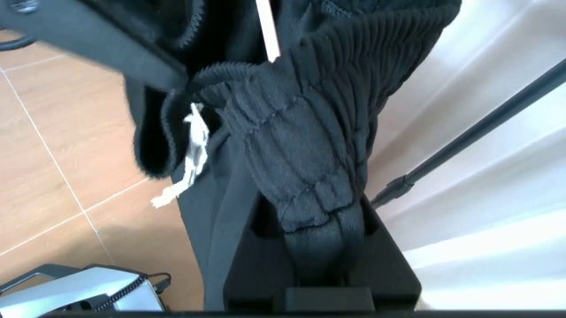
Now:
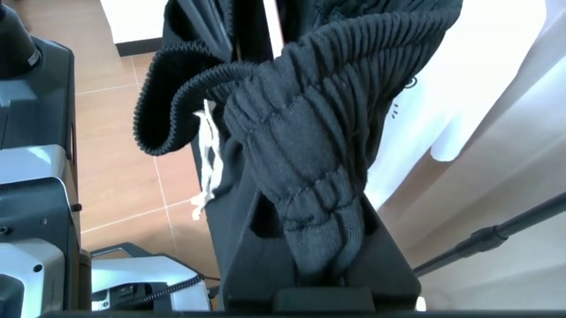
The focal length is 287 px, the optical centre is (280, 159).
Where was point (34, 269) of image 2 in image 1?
out of view
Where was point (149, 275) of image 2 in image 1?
[83, 291]
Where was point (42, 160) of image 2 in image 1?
out of view
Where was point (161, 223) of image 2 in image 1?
[83, 231]
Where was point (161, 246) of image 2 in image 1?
[88, 257]
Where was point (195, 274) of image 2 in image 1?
[136, 275]
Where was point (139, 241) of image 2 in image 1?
[59, 258]
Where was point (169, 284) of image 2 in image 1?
[109, 295]
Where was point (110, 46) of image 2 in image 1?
out of view
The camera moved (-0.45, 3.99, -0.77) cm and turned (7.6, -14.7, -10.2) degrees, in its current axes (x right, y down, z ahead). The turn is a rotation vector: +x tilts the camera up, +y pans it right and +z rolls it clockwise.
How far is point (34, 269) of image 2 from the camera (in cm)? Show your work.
In image 1: out of view, so can't triangulate
Depth ≈ 28.8 cm
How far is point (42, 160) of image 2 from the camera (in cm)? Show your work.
In image 1: out of view, so can't triangulate
Depth ≈ 34.3 cm
